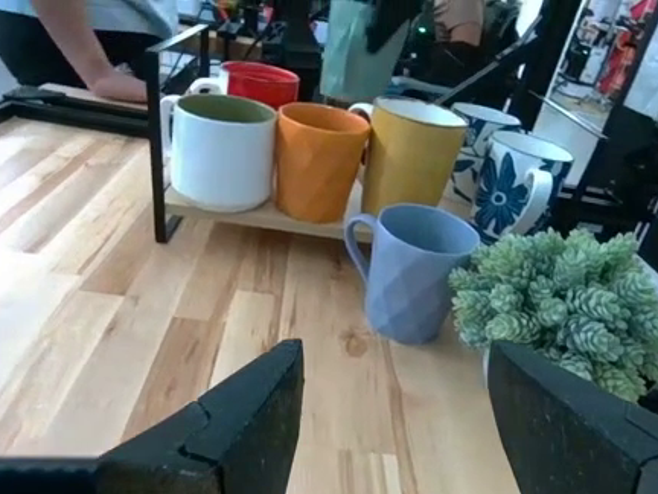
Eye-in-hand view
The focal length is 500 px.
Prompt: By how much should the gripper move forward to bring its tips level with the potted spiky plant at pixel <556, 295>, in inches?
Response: approximately 8.4 in

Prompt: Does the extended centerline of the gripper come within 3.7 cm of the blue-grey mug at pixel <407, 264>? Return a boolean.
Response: false

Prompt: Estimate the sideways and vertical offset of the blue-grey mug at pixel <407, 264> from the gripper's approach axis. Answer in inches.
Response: right by 1.1 in / down by 2.7 in

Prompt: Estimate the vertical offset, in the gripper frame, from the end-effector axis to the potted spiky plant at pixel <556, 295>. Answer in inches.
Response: down by 2.7 in

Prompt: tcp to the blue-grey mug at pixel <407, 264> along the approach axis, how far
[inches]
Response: approximately 10.9 in

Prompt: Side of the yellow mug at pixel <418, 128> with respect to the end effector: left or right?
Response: right

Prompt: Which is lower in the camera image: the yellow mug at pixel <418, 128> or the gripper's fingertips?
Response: the gripper's fingertips

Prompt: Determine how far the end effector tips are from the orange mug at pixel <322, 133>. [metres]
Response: approximately 0.365 m

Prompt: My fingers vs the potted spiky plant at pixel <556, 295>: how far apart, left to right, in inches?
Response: right by 4.9 in

